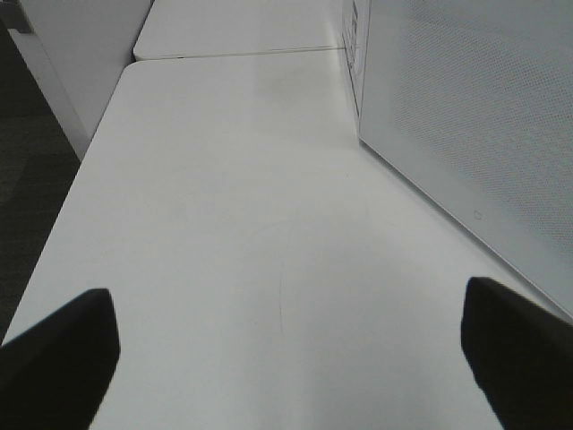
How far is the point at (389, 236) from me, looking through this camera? 459 millimetres from the camera.
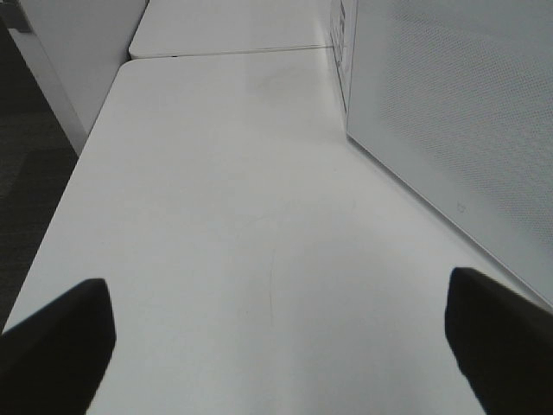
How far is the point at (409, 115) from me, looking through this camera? 432 millimetres from the camera.
